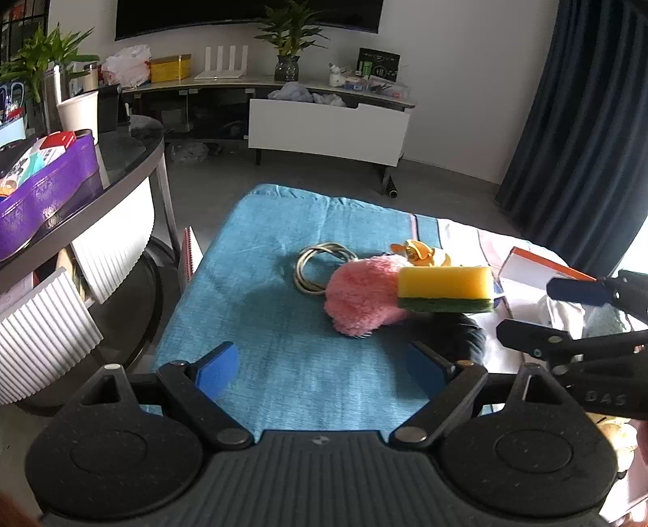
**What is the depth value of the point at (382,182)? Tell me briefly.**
Somewhere near 128.5 cm.

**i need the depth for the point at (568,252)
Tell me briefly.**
88.6 cm from the camera.

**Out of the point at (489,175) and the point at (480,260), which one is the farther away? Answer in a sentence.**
The point at (489,175), it's more distant.

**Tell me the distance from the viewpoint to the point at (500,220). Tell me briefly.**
About 129.2 cm.

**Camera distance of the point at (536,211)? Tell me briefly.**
Estimated at 109.3 cm.

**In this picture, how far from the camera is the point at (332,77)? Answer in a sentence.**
It's 99.7 cm away.

